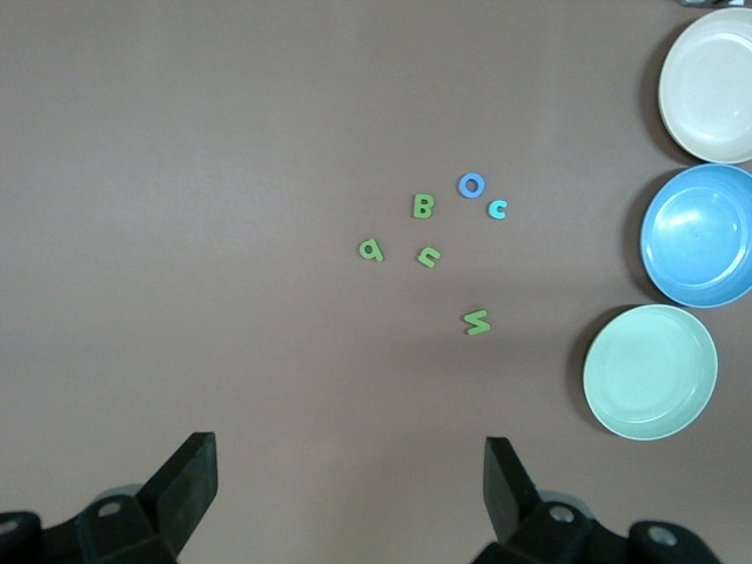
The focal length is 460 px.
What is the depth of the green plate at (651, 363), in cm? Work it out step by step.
Real size ~ 19.6 cm
Opposite edges: (650, 306), (650, 438)
Size in the image = 438 - 306 = 132 px
Distance from the camera = focal length * real size / size in the image = 460 * 19.6 / 132 = 68.3 cm
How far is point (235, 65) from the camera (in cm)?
57.9
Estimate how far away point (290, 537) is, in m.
0.659
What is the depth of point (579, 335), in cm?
65.1
